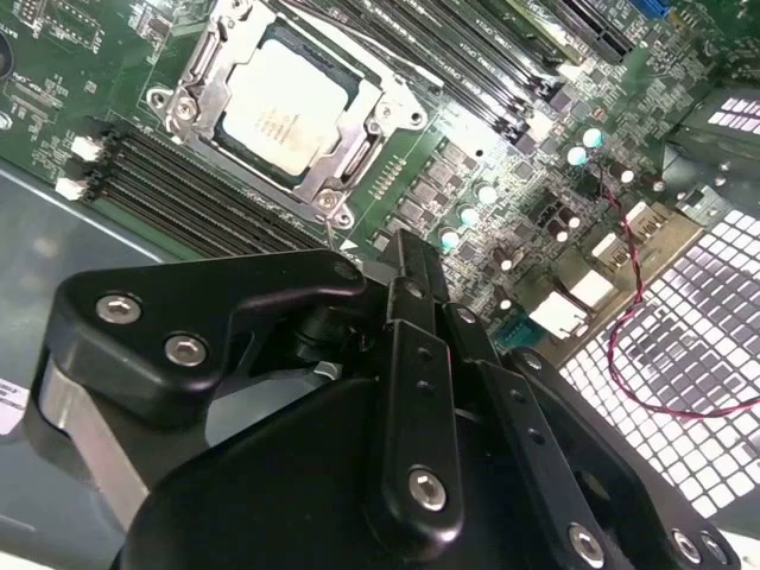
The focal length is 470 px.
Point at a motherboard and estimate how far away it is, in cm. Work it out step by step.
Location: (228, 127)
Endpoints: (37, 176), (663, 176)
Size in pixels = 663 - 37 = 626 px
Physical size ≈ 28.9 cm
Depth = focal length · physical size / size in pixels = 470 · 28.9 / 626 = 21.7 cm
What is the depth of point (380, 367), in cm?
9.1
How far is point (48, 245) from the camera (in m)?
0.219
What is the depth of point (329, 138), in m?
0.201
